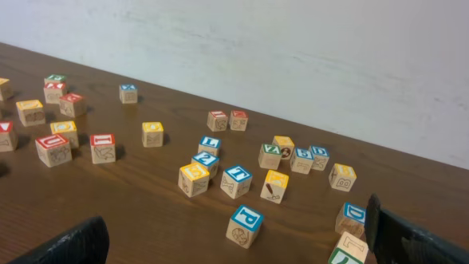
(1) Across the image, toward the yellow block seen at <61, 127>, which way does the green-edged block seen at <343, 262> need to go? Left or right?
Solution: left
(2) On the screen, to get to the green-edged block seen at <343, 262>, which vertical direction does the yellow block seen at <61, 127> need to take?
Solution: down
